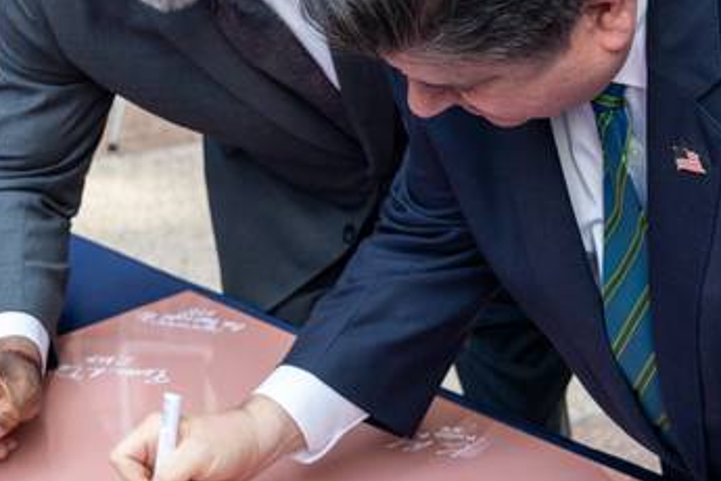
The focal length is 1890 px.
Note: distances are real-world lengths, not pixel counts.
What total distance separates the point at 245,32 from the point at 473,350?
26.2 inches

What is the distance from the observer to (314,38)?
7.19ft

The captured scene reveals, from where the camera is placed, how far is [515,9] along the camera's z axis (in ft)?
4.18

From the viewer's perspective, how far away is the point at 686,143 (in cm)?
143

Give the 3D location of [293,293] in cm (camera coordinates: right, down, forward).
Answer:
(-9, 7, 246)

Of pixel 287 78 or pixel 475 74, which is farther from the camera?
pixel 287 78

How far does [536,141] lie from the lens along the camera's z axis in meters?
1.58

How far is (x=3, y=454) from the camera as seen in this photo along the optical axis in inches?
72.0

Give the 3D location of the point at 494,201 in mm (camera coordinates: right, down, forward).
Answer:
(117, -34, 1651)

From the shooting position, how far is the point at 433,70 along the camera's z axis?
4.43 ft

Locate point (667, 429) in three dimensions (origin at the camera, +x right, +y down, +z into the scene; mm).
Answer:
(273, 168, 1681)

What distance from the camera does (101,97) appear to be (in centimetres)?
225

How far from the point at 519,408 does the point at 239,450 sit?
0.97 meters

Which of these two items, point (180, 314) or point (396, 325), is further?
point (180, 314)

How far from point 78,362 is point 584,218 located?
673mm

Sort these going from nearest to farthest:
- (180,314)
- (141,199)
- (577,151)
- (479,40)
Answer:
(479,40) → (577,151) → (180,314) → (141,199)

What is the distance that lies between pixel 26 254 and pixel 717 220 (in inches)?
35.2

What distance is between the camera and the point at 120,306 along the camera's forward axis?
2183 millimetres

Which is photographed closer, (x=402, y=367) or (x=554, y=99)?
(x=554, y=99)

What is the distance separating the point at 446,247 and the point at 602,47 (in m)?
0.47

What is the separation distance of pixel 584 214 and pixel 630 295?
0.08 m

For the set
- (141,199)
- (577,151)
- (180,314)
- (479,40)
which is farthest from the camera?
(141,199)

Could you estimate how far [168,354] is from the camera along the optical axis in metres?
2.04
